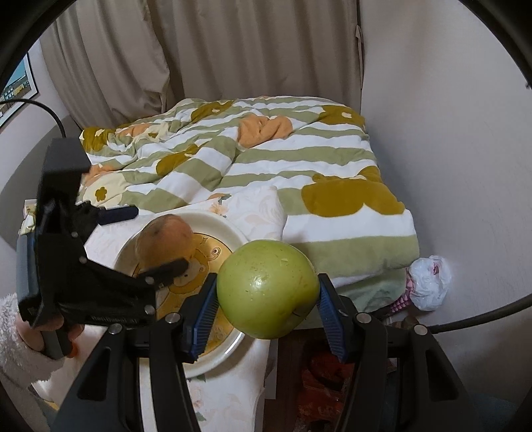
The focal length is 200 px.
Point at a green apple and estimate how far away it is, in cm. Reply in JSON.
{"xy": [267, 287], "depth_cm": 8.7}
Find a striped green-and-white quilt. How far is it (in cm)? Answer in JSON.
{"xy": [266, 166], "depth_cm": 63.0}
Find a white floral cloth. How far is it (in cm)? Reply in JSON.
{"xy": [256, 213], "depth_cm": 26.7}
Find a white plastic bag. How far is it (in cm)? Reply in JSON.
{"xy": [429, 282], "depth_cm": 41.7}
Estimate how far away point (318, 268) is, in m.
0.374
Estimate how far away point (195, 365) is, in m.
0.148
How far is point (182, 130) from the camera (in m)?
0.882
